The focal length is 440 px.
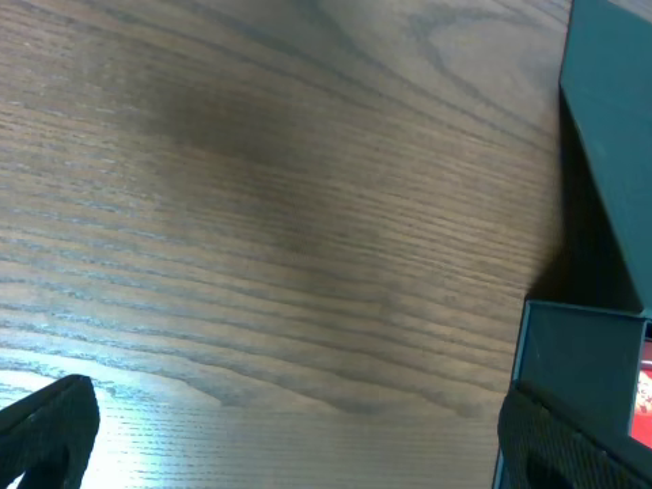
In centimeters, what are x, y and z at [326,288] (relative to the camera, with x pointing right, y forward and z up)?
(0.0, 27.2, -2.7)

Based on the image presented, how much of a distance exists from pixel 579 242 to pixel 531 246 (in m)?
0.044

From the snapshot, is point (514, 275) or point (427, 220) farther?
point (514, 275)

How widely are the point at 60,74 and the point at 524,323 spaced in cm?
33.1

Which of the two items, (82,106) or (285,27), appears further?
(285,27)

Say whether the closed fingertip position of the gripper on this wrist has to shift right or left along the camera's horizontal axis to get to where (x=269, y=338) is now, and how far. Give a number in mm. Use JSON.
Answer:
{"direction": "left", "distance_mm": 26}

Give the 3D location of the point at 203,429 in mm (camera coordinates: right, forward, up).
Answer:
(-70, 244, -105)

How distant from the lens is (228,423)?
0.249 meters

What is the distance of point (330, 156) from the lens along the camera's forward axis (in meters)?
0.273

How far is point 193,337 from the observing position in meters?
0.242

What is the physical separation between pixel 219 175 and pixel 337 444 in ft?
0.586

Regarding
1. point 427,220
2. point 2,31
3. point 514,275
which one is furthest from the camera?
point 514,275

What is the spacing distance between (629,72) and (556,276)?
0.584 feet

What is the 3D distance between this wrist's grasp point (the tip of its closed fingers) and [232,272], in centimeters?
16.4

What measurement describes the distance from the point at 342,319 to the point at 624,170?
21.9 cm

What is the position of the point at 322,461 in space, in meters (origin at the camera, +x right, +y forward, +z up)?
(-0.003, 0.270, -0.133)

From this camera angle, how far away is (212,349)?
0.246 meters

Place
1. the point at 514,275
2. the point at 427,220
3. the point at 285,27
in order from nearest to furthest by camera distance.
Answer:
1. the point at 285,27
2. the point at 427,220
3. the point at 514,275

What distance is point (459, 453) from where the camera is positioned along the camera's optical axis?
1.005ft

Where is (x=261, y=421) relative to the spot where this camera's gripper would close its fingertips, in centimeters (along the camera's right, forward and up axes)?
(-3.1, 16.1, -7.0)

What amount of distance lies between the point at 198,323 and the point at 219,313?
0.042ft

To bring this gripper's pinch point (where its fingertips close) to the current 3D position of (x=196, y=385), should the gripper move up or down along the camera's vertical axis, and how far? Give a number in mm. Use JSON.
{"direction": "down", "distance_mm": 45}

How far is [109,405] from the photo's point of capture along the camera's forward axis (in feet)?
0.742

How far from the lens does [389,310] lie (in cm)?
28.7

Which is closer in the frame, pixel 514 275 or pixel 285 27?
pixel 285 27

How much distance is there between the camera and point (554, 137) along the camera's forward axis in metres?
0.338

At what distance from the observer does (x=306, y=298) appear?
0.267 m
